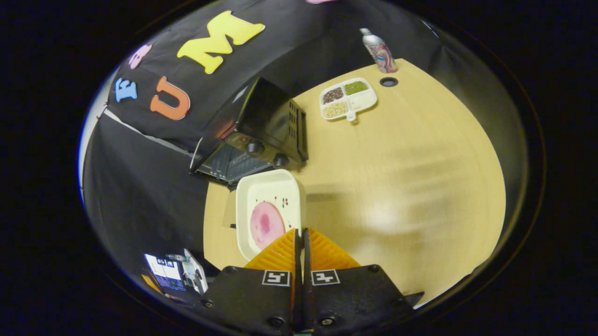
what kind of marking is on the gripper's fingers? black and white square markers
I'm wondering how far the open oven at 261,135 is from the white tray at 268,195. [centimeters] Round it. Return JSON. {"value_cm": 13}
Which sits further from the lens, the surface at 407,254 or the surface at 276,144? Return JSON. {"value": "surface at 276,144"}
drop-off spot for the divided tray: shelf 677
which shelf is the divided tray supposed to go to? the divided tray should go to shelf 677.
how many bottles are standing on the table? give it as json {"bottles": 1}
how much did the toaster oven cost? can't tell from the photo
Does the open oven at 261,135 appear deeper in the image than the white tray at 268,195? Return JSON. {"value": true}
